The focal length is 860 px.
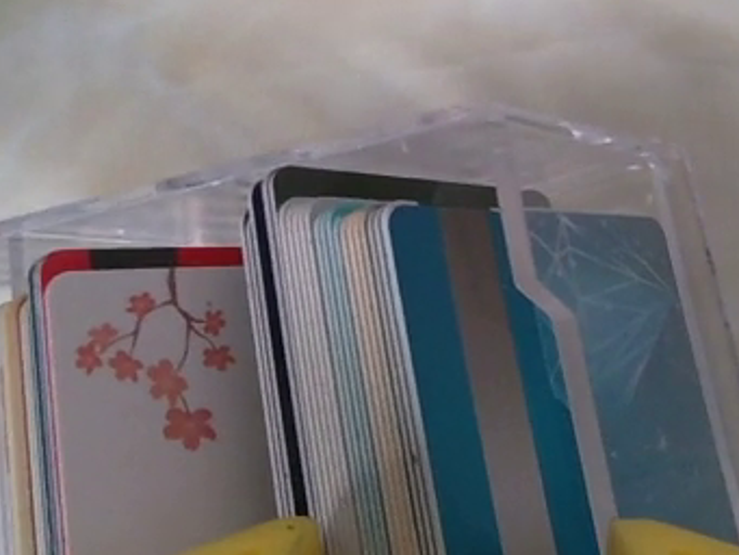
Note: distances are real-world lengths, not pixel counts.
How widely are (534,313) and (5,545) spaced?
0.240 ft

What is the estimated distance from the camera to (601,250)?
0.121 metres

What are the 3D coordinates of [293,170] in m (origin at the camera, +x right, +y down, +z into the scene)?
(-0.009, -0.013, 0.107)

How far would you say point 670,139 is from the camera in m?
0.137

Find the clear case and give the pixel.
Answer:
(423, 144)

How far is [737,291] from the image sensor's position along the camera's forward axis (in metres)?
0.130

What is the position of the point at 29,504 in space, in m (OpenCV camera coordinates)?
(-0.043, 0.029, 0.115)

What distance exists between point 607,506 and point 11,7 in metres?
0.186

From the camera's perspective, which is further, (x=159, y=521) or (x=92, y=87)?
(x=92, y=87)

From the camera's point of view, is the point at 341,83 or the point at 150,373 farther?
the point at 341,83

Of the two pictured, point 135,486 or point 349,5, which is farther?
point 349,5

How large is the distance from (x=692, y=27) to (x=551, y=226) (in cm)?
5.0

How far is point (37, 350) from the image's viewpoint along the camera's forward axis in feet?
0.360

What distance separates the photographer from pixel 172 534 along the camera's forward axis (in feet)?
0.352

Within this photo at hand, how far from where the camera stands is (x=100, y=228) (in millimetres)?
187

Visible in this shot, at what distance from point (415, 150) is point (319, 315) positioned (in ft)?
0.213

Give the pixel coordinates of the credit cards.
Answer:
(443, 428)

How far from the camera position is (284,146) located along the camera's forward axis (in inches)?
6.78

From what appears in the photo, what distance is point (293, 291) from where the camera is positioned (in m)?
0.098
